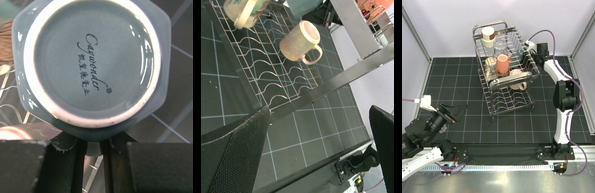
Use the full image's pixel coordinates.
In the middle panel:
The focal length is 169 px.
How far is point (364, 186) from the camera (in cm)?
67.5
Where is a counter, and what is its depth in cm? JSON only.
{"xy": [202, 93], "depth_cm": 38.1}
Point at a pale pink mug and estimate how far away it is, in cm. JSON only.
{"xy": [300, 40], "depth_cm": 49.5}
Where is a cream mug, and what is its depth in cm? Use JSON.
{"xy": [256, 4], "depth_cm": 43.0}
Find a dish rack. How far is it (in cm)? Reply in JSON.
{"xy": [352, 25], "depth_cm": 24.4}
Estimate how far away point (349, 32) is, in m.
0.249
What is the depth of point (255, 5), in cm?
43.0
